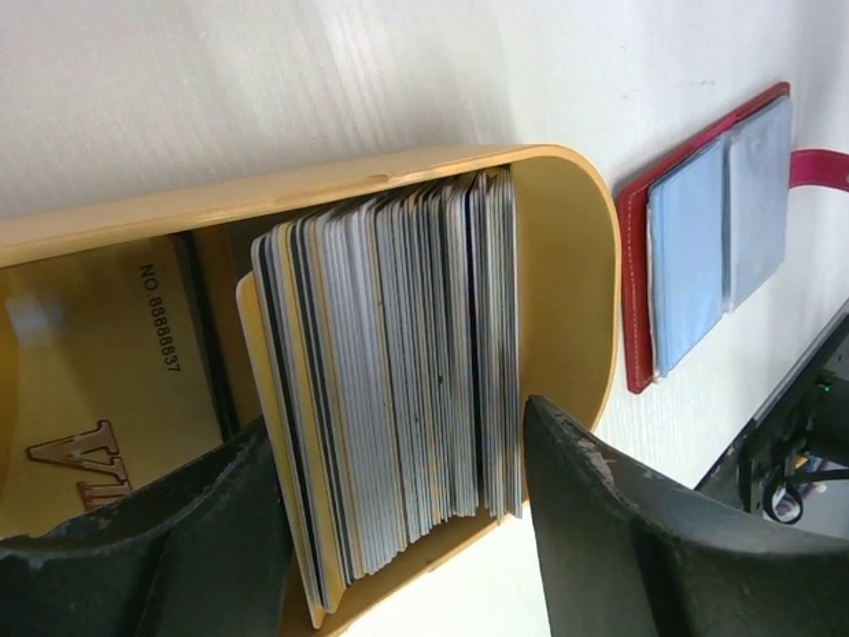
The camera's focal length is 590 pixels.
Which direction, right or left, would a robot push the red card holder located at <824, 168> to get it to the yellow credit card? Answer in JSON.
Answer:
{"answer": "left"}
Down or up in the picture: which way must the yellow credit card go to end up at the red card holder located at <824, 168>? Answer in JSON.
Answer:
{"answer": "up"}
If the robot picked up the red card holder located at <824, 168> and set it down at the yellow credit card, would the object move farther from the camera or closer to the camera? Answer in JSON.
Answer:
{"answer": "closer"}
